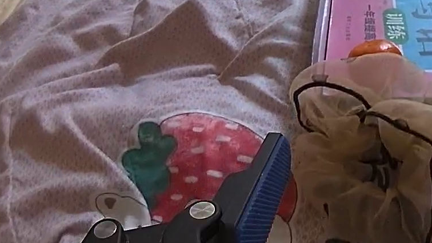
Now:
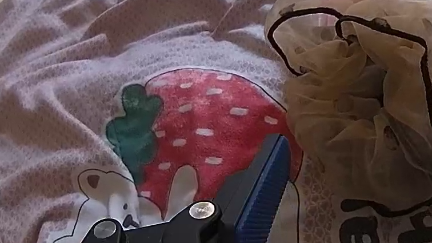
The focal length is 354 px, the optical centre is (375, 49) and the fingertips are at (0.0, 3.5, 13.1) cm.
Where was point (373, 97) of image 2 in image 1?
[373, 163]
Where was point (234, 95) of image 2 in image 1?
[240, 144]
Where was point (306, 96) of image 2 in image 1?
[313, 154]
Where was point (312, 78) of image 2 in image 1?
[323, 140]
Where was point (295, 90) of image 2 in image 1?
[302, 147]
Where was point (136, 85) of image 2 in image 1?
[151, 123]
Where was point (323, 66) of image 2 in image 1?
[337, 133]
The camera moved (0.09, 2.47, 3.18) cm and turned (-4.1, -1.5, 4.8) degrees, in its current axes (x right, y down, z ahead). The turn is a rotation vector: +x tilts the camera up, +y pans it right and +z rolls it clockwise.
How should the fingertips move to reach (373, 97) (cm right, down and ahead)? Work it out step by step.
Match in image 1: (373, 163)
Lens distortion: too large to triangulate
Estimated depth ≈ 13.3 cm
Right of the camera = (x − centre x) × depth / focal length = (373 − 375) × 13.3 / 354 = -0.1 cm
Down from the camera = (y − centre y) × depth / focal length = (97 − 49) × 13.3 / 354 = 1.8 cm
From the fingertips = (right, down, depth) − fingertips = (-0.1, 1.8, 13.3) − (0.0, 3.5, 13.1) = (-0.1, -1.7, 0.2) cm
Between the fingers? maybe
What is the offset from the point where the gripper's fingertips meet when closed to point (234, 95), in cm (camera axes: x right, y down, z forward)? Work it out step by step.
Match in image 1: (240, 144)
Lens distortion: too large to triangulate
Estimated depth ≈ 16.3 cm
Right of the camera ≈ -6.9 cm
Down from the camera ≈ 2.3 cm
From the fingertips = (right, down, depth) − fingertips = (-6.9, 2.3, 16.3) − (0.0, 3.5, 13.1) = (-6.9, -1.2, 3.2) cm
Between the fingers? no
